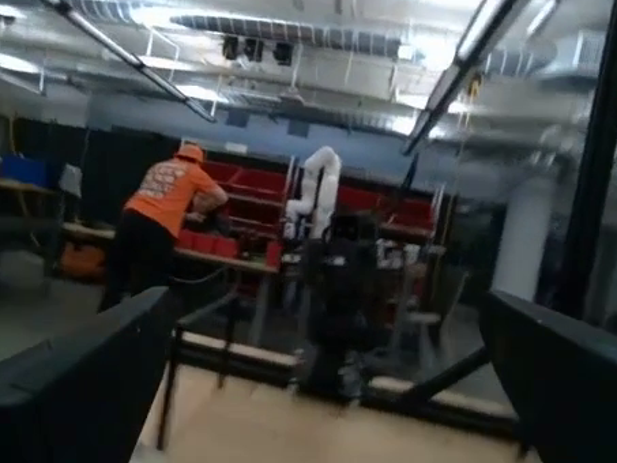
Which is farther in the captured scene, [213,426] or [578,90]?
[578,90]

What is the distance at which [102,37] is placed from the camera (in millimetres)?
3777

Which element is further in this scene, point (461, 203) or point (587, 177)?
point (461, 203)

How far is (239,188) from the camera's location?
147.24 inches

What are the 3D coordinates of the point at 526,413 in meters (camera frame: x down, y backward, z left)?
(0.039, -0.094, -0.046)

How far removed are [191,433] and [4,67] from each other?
5.072m

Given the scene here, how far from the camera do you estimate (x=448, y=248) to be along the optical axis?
401.1 cm

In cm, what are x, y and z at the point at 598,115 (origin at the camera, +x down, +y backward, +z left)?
(-17.4, -66.5, -43.2)

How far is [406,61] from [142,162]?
2430 millimetres

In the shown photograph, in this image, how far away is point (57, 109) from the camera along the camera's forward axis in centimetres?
441.5

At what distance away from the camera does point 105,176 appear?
3959 millimetres

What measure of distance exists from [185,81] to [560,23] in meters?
3.225

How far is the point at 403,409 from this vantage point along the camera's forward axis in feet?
2.386

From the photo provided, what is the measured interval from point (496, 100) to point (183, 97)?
2.937m

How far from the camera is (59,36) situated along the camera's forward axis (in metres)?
4.066

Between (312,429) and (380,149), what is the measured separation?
12.928 feet

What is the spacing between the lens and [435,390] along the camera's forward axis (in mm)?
729

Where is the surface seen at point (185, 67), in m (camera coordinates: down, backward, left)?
(-1.561, -4.171, 1.169)

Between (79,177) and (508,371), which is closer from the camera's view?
(508,371)

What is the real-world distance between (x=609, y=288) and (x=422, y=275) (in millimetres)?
1980

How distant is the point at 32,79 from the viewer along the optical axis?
4372 mm

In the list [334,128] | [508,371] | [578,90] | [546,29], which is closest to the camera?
[508,371]

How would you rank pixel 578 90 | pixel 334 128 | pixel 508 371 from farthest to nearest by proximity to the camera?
pixel 334 128
pixel 578 90
pixel 508 371
